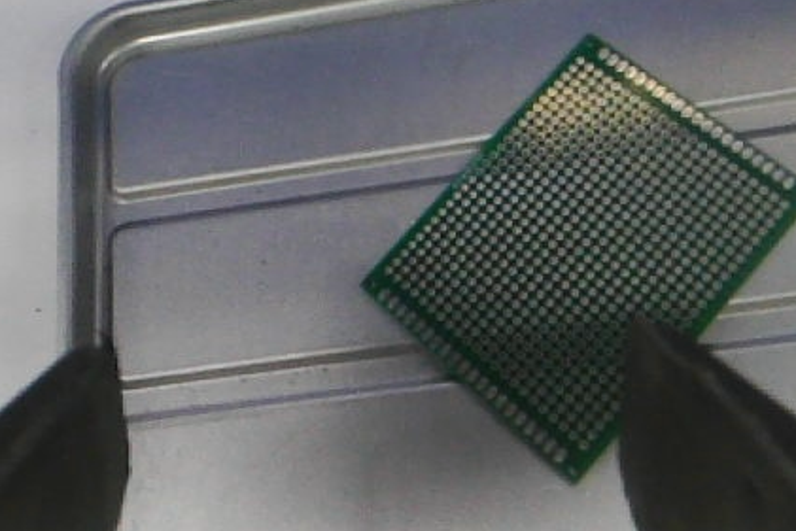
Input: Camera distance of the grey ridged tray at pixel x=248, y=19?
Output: The range from the camera to the grey ridged tray at pixel x=248, y=19 is 24 cm.
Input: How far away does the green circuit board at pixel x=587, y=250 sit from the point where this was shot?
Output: In this image, the depth of the green circuit board at pixel x=587, y=250 is roughly 20 cm.
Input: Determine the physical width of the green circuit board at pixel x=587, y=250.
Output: The green circuit board at pixel x=587, y=250 measures 8 cm across.
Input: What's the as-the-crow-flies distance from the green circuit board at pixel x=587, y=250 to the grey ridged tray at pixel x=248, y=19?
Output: The actual distance between the green circuit board at pixel x=587, y=250 and the grey ridged tray at pixel x=248, y=19 is close to 10 cm.
